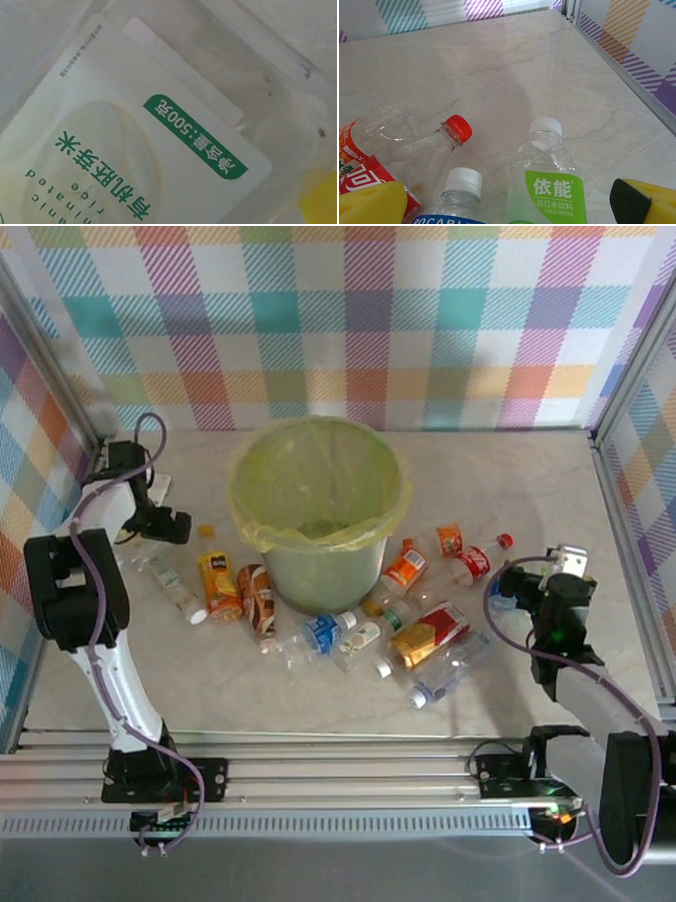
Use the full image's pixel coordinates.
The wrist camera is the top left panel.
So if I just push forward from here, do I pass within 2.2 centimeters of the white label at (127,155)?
yes
